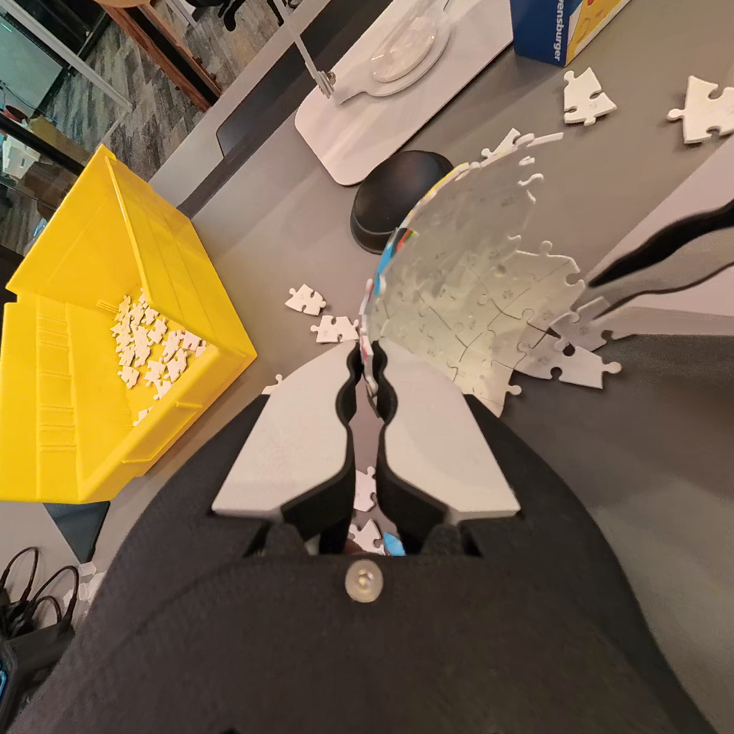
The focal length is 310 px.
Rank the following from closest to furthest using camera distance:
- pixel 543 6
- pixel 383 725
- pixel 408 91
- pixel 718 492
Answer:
pixel 383 725 → pixel 718 492 → pixel 543 6 → pixel 408 91

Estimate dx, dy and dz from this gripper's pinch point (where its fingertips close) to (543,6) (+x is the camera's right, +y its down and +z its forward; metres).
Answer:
(0.109, -0.214, 0.048)

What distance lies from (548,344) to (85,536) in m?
0.516

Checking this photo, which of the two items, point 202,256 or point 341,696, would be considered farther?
point 202,256

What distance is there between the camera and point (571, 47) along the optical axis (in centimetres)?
20.0

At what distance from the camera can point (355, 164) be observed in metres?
0.280

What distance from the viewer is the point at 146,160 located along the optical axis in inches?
94.46

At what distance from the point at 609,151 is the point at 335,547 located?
0.295 m

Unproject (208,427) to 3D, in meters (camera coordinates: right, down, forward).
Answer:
(-0.150, 0.058, 0.292)

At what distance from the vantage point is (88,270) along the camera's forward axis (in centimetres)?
39.1

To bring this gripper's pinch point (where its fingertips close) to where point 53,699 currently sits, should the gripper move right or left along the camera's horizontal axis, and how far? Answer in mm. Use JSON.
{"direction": "left", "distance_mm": 42}

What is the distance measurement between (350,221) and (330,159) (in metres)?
0.085

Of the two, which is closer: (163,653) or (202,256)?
(163,653)

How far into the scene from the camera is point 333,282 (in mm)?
263

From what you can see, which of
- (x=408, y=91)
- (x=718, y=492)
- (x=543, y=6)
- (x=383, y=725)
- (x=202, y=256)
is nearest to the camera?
(x=383, y=725)

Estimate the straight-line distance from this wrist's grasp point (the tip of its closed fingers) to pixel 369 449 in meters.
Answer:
0.094

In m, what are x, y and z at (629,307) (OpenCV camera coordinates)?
(0.098, -0.022, 0.114)

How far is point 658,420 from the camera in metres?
0.145

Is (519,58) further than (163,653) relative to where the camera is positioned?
Yes

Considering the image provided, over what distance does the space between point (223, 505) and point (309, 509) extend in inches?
0.69

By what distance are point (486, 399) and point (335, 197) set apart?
0.231m

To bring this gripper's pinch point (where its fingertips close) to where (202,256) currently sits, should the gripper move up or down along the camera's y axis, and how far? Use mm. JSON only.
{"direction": "up", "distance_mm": 114}

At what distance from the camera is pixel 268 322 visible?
290mm

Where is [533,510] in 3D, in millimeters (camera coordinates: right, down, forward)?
(34, 29, 63)

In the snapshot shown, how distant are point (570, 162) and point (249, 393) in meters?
0.291

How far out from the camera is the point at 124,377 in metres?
0.376

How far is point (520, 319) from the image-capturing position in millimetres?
173
